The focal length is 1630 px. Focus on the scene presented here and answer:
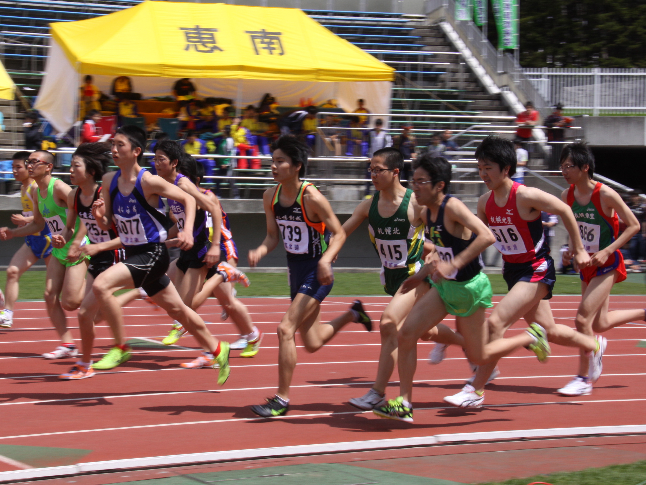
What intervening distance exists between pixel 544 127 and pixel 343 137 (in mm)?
7374

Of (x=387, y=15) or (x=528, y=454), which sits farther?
(x=387, y=15)

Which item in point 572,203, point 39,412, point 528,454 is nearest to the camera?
point 528,454

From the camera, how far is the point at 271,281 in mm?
31837

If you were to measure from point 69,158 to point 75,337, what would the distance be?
1663 centimetres

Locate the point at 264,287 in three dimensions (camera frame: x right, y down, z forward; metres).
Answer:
(-1.07, 0.82, 29.95)

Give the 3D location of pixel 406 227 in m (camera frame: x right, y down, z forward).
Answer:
(0.64, -0.12, 12.58)

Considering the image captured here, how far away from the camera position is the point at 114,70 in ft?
119

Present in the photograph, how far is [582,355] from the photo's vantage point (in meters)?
13.8

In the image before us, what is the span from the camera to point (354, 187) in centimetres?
3723

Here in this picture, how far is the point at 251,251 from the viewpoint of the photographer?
1206 centimetres

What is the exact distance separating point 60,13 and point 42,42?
4.64 meters

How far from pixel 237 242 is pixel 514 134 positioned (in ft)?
33.8

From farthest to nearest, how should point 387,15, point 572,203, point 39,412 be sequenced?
point 387,15 > point 572,203 > point 39,412

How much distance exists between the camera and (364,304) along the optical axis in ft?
85.7

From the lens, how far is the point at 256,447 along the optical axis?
10317 mm

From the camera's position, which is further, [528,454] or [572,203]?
[572,203]

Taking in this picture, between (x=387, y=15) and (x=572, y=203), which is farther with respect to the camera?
(x=387, y=15)

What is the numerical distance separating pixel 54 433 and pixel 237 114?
30.1 m

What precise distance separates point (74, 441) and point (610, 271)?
573cm

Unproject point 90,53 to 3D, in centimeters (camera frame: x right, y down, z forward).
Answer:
(-517, -420, 3627)

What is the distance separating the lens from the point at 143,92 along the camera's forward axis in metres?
41.9

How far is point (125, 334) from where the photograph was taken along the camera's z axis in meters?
18.0
